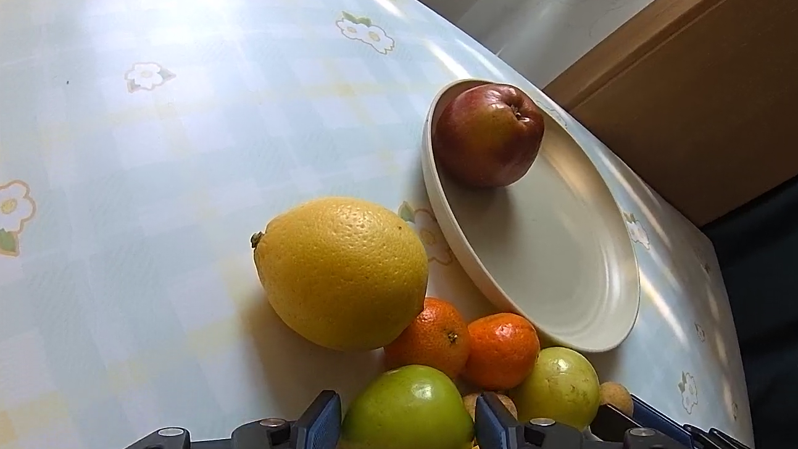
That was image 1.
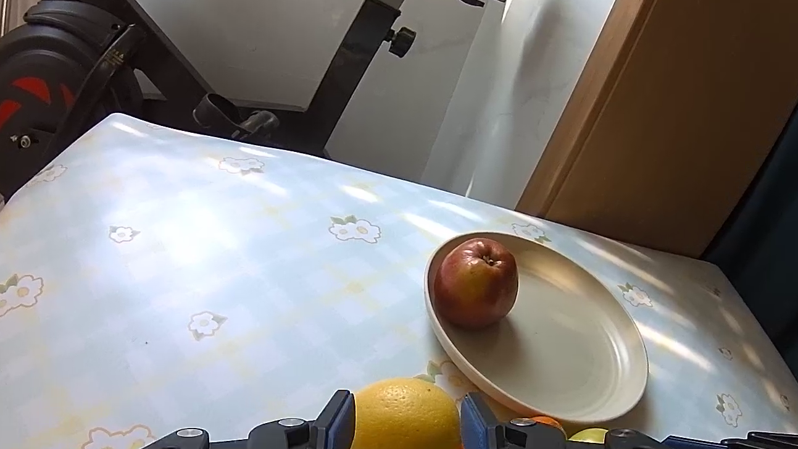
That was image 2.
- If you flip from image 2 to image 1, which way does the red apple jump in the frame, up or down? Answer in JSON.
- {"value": "up"}
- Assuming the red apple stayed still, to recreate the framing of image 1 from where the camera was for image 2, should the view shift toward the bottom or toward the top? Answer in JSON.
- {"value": "toward the bottom"}
